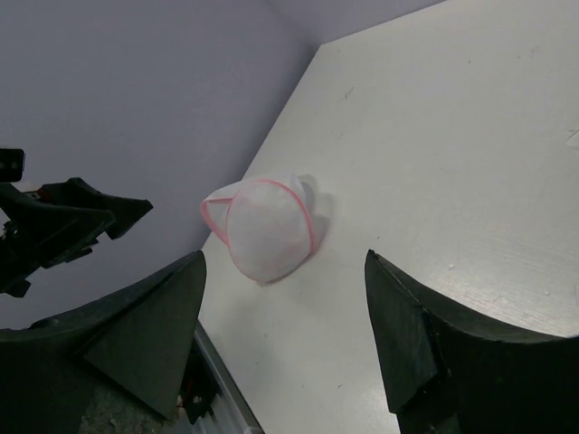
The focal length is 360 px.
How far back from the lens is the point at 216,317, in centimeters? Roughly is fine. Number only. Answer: 65
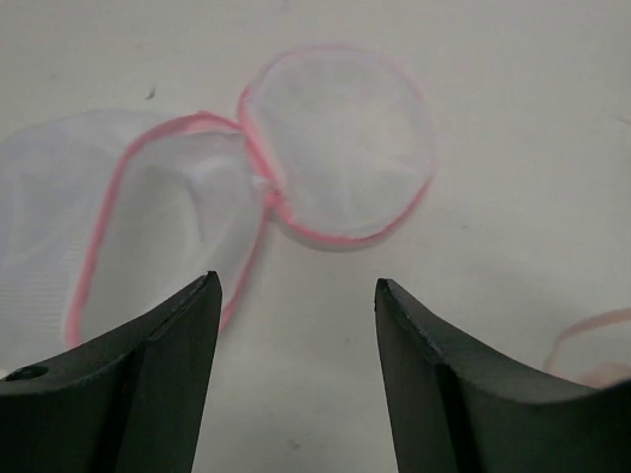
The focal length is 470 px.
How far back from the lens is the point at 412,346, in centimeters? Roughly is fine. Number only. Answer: 10
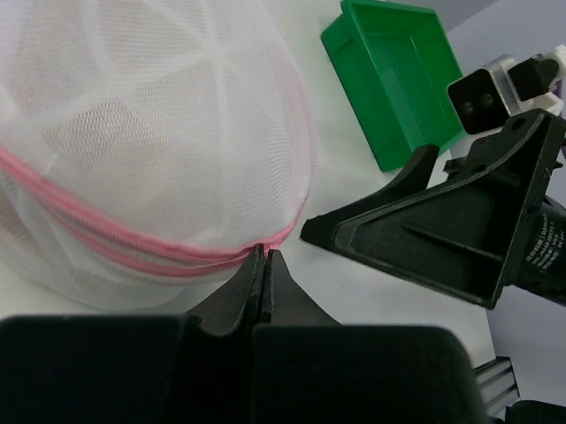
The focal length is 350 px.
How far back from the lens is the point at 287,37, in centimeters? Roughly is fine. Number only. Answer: 44
